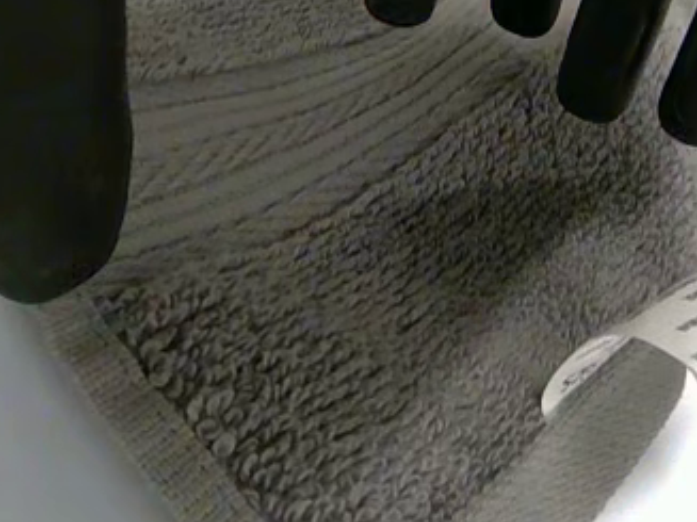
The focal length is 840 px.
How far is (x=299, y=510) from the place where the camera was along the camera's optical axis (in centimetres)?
11.8

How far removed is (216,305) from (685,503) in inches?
4.03

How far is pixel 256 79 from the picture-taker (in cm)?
15.8

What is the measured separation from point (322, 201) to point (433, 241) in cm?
2.1

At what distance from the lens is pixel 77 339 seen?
0.119m

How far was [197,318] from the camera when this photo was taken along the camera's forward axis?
0.423 feet

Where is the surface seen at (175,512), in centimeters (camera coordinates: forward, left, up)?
(11.3, 2.2, -3.3)

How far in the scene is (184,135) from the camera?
0.145 metres

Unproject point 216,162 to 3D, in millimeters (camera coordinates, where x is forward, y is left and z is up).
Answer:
(145, 22, 17)

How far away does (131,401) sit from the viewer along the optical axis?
119mm

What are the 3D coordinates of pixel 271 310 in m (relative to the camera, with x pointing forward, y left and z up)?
(0.134, 0.012, -0.008)

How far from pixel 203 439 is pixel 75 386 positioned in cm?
1.9

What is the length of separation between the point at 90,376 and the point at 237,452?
0.074 ft

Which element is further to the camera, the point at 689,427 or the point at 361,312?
the point at 689,427

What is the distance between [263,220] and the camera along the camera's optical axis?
0.470 feet

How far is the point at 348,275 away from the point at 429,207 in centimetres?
2.4

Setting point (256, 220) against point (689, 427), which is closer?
point (256, 220)

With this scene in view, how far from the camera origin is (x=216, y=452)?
11.9 centimetres

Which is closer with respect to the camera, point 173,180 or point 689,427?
point 173,180

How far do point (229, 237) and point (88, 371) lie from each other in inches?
1.29

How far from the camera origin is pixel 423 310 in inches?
5.63
